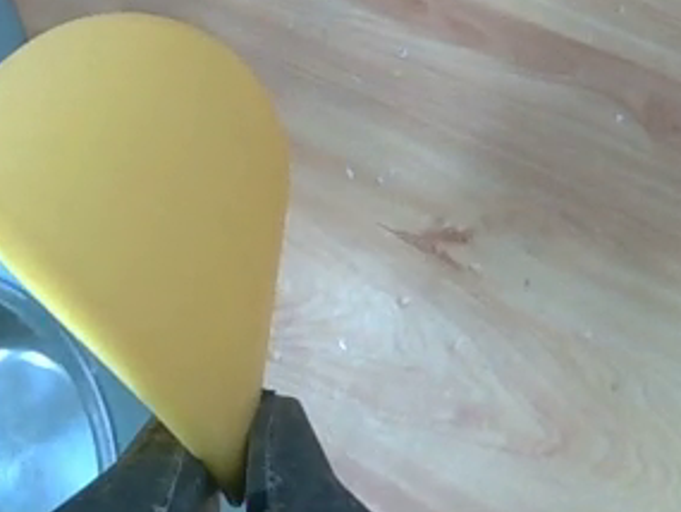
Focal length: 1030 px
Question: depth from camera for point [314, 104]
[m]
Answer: 0.332 m.

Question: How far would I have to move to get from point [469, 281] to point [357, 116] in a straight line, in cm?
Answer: 6.3 cm.

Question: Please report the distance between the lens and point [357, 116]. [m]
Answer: 0.327 m.

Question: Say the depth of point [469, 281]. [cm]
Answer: 31.1 cm.

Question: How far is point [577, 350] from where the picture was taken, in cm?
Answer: 29.9 cm.

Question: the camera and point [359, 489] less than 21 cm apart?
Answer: No.

